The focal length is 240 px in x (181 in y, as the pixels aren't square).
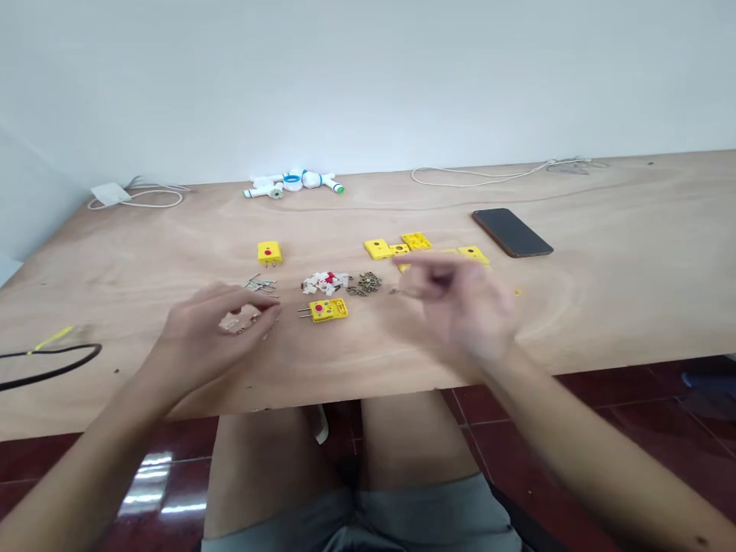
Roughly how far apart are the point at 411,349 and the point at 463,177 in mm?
553

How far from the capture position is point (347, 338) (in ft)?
1.008

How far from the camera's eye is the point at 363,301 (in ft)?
1.128

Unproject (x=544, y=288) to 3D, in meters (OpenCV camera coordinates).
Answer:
(0.257, 0.024, 0.393)

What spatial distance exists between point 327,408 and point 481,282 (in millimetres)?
1015

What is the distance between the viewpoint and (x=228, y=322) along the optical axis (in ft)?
0.989

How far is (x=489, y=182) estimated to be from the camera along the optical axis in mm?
599

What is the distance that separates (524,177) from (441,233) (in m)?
0.349

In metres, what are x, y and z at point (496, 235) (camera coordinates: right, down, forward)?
(0.222, -0.094, 0.455)

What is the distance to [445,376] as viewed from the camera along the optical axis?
0.285 metres

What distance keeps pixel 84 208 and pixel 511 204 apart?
0.879 metres

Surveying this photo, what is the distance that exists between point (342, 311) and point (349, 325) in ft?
0.082

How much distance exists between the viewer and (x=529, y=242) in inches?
17.64

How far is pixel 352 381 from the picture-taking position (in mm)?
275

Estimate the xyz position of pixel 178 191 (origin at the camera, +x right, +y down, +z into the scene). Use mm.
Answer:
(-412, -243, 476)

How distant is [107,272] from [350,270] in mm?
397

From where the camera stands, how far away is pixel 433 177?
1.955 ft

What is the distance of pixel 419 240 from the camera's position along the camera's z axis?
16.95 inches
